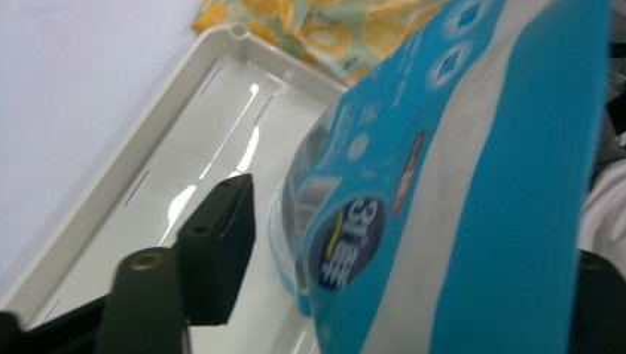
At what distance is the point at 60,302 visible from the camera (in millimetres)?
246

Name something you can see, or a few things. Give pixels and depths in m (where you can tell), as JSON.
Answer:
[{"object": "pouch", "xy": [457, 183]}, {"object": "tray floor", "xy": [180, 152], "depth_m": 0.283}]

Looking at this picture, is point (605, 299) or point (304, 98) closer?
point (605, 299)

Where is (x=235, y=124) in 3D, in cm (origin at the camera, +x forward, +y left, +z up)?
(29.7, 7.1, 4.8)

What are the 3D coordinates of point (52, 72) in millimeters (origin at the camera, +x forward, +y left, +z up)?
(279, 227, 91)

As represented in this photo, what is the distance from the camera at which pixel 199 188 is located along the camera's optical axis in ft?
0.92

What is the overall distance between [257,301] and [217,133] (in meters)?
0.15

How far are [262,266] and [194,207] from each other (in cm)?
7.8

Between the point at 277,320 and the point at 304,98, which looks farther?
the point at 304,98

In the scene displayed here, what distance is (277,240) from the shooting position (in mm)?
286

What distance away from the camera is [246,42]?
0.939 feet

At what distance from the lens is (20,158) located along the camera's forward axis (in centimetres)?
26.0

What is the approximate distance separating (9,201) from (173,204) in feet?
0.40

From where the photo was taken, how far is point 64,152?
0.876 ft

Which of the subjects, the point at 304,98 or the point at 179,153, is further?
the point at 304,98

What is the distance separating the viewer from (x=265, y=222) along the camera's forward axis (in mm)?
287

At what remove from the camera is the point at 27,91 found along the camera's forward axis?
27.2 centimetres

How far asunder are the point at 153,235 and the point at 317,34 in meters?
0.21
